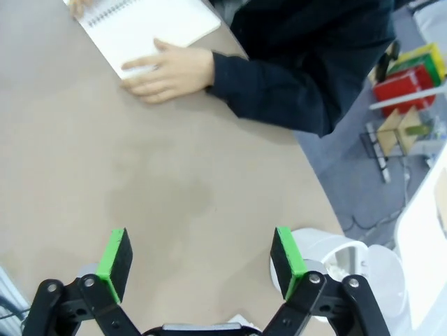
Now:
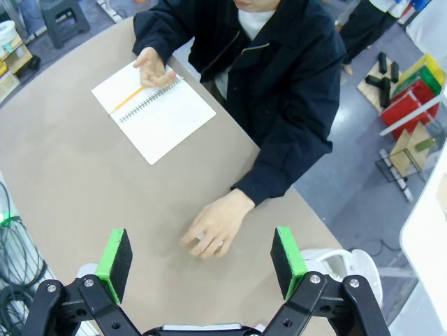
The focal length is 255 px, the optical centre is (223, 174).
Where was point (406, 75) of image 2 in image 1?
[407, 56]
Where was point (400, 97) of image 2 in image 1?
[398, 76]
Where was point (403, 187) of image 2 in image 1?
[382, 167]
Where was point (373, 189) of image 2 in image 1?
[353, 161]
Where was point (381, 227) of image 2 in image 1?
[354, 202]
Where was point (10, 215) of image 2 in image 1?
out of view
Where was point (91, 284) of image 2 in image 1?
on the gripper
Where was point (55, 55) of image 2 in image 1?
out of view
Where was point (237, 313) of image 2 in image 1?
[211, 301]
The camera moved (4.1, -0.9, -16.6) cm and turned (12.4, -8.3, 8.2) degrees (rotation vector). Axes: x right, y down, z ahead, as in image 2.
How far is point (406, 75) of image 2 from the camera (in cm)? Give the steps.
Match in image 1: (407, 56)
Lens distortion: too large to triangulate
Estimated depth ≈ 185.8 cm
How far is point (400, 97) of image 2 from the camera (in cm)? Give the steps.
Match in image 1: (398, 76)
Lens distortion: too large to triangulate
Estimated depth ≈ 165.5 cm
